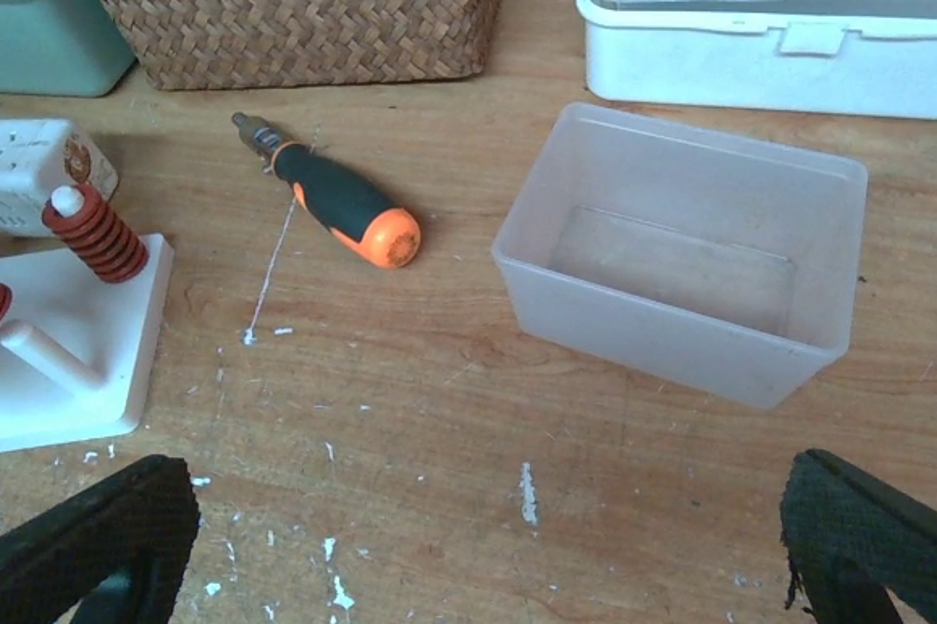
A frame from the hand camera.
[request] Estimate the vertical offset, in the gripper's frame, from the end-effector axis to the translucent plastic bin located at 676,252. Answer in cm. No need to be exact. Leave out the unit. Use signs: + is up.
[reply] -8
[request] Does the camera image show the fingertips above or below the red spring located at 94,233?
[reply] below
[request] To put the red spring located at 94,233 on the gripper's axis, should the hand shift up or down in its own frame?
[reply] down
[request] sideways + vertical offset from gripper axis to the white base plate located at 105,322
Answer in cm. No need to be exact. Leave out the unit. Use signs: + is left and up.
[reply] 21, -11
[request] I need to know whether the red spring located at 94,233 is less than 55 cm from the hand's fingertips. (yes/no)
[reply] yes
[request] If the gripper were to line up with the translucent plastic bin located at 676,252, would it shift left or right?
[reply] right
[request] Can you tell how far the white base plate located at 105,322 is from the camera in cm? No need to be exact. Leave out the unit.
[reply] 34
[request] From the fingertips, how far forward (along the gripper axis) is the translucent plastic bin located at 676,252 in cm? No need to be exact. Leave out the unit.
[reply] 25
